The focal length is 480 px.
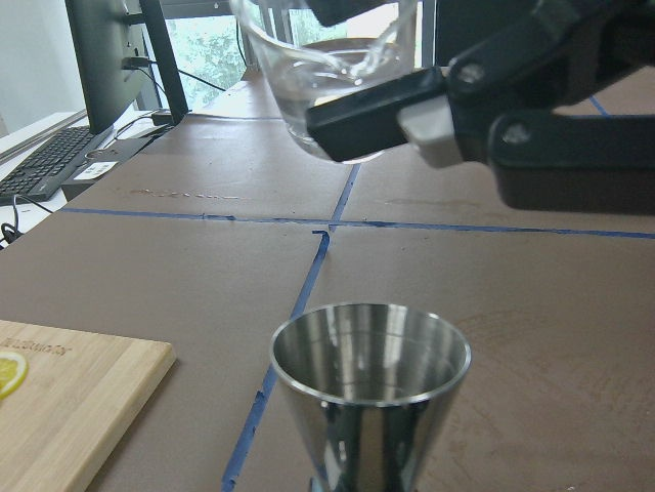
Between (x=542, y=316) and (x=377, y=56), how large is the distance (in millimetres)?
348

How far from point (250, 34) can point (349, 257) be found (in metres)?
0.39

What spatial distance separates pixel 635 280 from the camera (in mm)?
446

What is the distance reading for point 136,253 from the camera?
0.56 metres

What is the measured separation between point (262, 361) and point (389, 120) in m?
0.31

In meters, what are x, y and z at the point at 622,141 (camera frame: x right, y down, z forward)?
(0.059, -0.021, 0.094)

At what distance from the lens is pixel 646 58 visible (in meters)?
0.11

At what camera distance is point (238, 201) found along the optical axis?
0.65 m

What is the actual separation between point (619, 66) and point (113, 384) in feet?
1.22

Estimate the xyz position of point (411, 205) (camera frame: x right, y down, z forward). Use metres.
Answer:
(0.106, -0.055, 0.602)

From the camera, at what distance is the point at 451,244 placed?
0.52 metres

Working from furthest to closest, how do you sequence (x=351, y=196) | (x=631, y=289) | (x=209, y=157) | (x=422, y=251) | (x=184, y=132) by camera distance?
(x=184, y=132) → (x=209, y=157) → (x=351, y=196) → (x=422, y=251) → (x=631, y=289)

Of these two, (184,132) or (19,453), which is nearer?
(19,453)

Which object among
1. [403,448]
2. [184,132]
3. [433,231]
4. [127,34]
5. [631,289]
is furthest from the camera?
[127,34]

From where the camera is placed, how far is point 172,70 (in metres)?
1.04

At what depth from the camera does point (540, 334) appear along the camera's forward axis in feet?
1.30

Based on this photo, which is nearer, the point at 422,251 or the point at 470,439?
the point at 470,439

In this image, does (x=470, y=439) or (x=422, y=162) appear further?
(x=422, y=162)

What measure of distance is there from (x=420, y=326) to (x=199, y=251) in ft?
1.26

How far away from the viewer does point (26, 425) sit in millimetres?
334

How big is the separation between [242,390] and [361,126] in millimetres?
292

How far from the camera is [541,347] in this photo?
1.260 ft

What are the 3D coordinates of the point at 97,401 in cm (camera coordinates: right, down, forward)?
(-16.9, 11.2, 34.8)
